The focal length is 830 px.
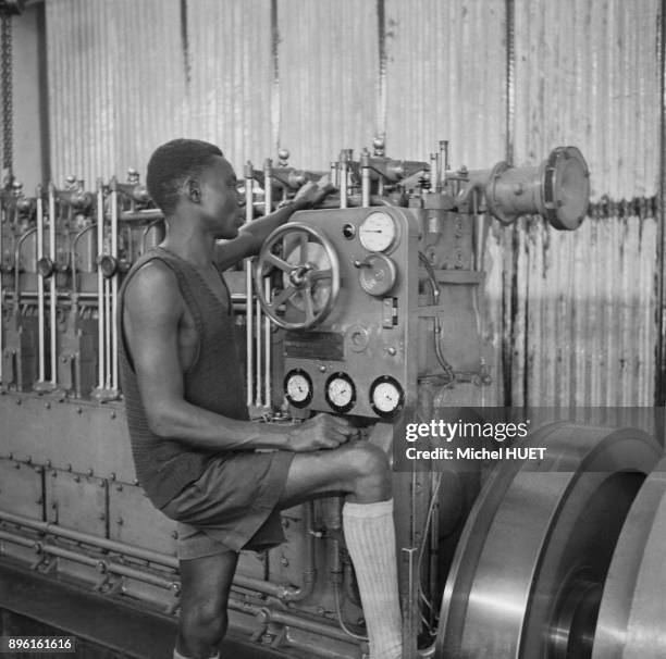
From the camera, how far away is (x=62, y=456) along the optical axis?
3285 millimetres

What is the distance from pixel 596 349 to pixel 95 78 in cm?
370

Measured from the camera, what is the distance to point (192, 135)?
4969mm

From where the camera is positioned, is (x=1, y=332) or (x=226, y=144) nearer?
(x=1, y=332)

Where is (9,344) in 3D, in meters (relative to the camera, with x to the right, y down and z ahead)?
(-1.39, 0.06, 3.56)

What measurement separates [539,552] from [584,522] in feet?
0.76

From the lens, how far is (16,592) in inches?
127

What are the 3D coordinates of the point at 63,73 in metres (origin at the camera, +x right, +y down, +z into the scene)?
(-1.84, -1.75, 5.66)

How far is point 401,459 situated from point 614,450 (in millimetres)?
583

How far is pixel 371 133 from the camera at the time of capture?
4312mm

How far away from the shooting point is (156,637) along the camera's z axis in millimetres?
2816

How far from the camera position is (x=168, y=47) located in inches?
197

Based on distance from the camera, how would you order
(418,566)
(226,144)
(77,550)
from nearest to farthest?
(418,566)
(77,550)
(226,144)

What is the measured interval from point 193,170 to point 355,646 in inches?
58.9

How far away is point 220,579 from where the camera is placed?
208cm

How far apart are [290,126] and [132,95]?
1.26m

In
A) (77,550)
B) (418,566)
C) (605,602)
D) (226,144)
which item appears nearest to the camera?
(605,602)

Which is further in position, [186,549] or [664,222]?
[664,222]

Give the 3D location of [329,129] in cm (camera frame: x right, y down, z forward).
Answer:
(-2, -107, 445)

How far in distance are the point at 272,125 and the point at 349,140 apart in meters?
0.53

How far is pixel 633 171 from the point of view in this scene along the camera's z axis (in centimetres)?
355

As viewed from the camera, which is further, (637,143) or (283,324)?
(637,143)

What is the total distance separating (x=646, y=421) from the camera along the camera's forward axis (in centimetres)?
360
